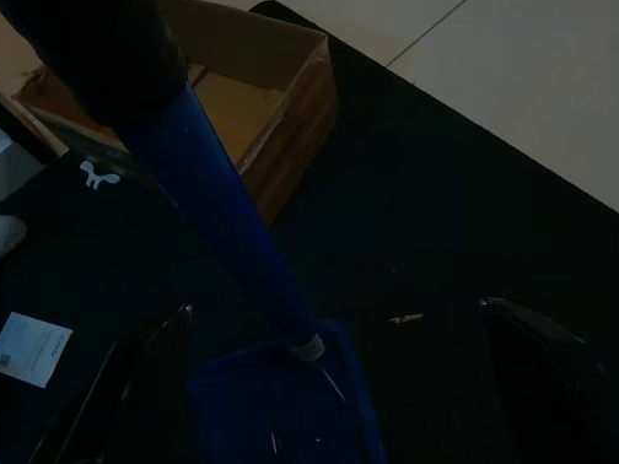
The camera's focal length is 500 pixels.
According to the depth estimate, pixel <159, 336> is 9.4 cm from the camera.
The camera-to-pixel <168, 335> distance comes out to 9.8 cm.
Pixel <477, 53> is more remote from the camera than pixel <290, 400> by 27.0 cm.
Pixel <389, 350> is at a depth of 66.3 cm.
